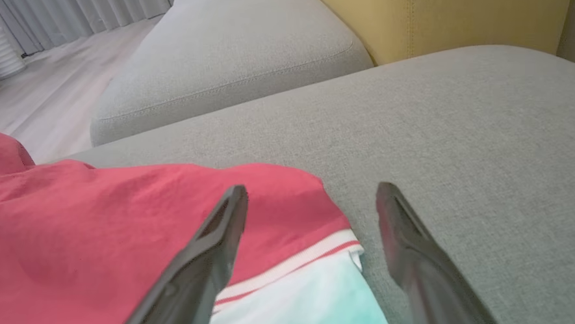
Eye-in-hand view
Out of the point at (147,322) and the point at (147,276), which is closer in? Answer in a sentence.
The point at (147,322) is nearer.
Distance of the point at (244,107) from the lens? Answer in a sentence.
I'd say 40.0 cm.
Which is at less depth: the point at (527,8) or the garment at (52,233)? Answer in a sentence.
Pretty sure it's the garment at (52,233).
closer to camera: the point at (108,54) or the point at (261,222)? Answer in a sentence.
The point at (261,222) is in front.
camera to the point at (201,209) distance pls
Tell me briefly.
21.6 cm or so.
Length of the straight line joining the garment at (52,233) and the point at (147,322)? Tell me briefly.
Somewhere around 19.1 cm.
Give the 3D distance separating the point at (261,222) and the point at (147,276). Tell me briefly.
About 7.2 cm, straight-line.
